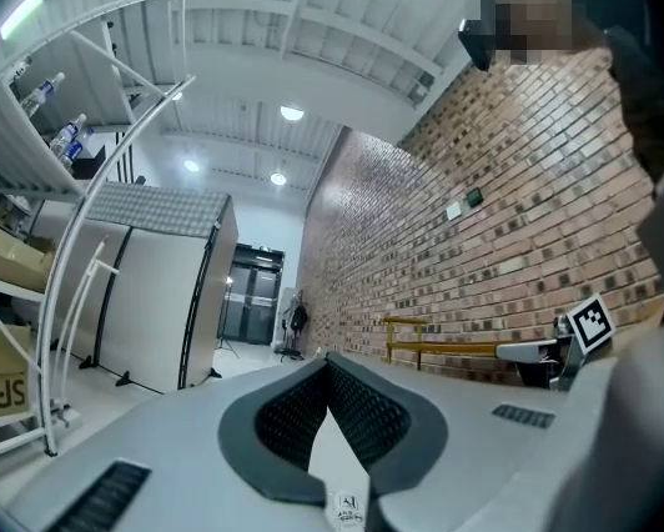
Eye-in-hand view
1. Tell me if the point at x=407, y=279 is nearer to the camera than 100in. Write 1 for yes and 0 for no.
1
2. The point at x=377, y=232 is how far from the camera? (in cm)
187.1
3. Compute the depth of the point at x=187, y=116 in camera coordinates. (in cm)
375.6
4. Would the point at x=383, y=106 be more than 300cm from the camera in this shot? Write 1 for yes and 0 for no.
0
